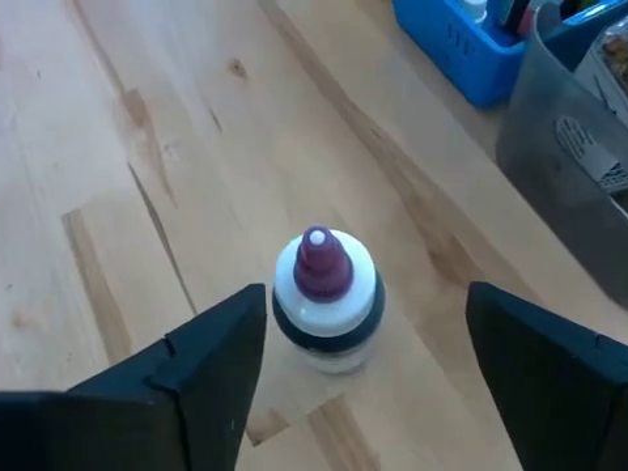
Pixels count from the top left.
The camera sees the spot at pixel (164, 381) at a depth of 0.061 meters.
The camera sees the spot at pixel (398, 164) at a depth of 0.233 meters.
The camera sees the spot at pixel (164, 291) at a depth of 0.216 meters.
